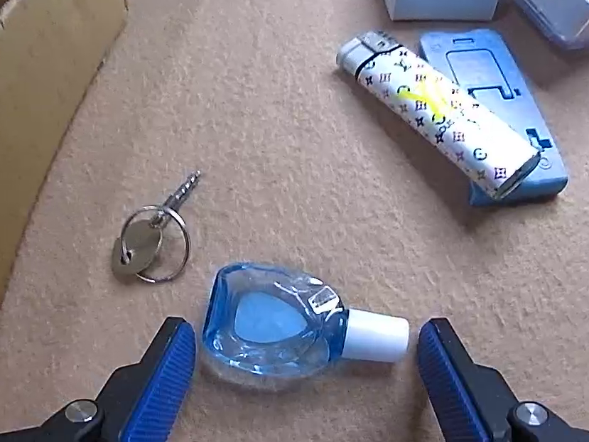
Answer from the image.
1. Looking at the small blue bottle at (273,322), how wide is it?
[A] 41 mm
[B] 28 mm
[B]
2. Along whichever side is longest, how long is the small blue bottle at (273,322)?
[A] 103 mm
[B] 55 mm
[B]
